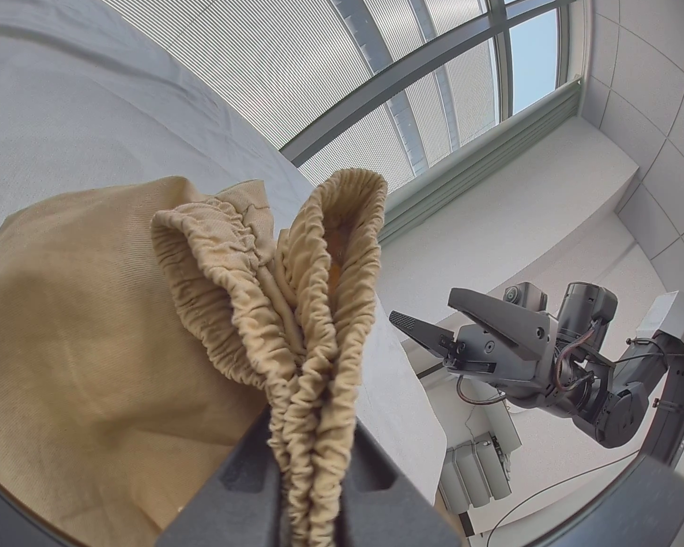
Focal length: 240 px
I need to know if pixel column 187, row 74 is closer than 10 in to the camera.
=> no
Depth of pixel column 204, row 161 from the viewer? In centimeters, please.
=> around 36.7 cm
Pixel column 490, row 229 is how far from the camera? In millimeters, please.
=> around 1782 mm
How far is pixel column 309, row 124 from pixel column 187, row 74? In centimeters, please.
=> around 73.7 cm
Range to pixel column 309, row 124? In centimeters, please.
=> around 120.3 cm
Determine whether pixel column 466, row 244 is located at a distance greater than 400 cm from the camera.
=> no
